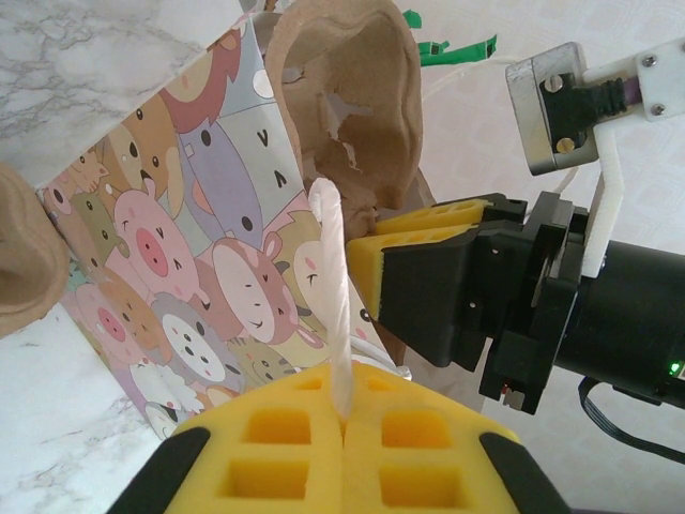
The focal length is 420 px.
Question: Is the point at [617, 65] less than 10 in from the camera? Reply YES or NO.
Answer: YES

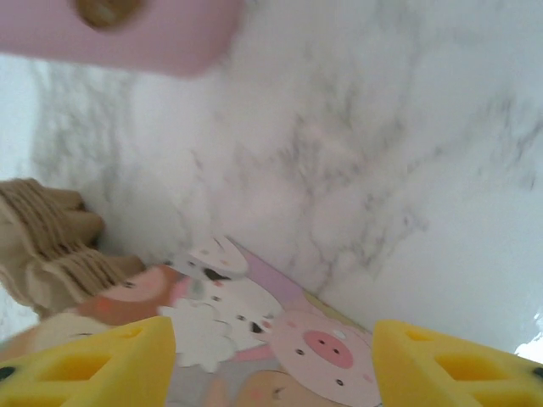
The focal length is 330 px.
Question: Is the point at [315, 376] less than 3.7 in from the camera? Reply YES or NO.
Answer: NO

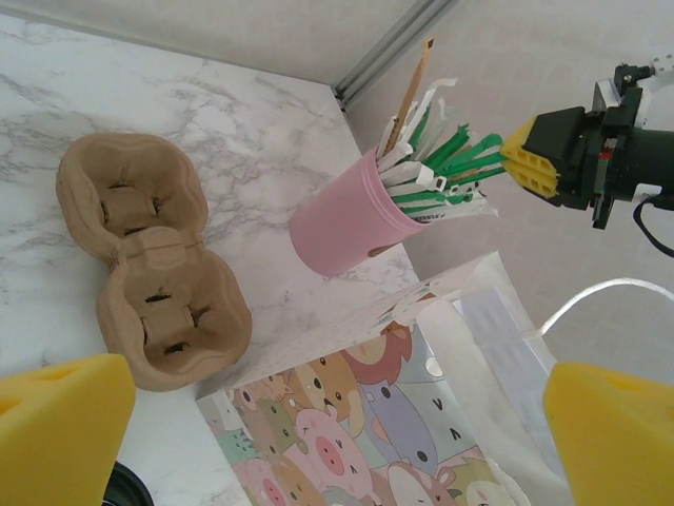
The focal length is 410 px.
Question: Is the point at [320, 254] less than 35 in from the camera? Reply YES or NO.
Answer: YES

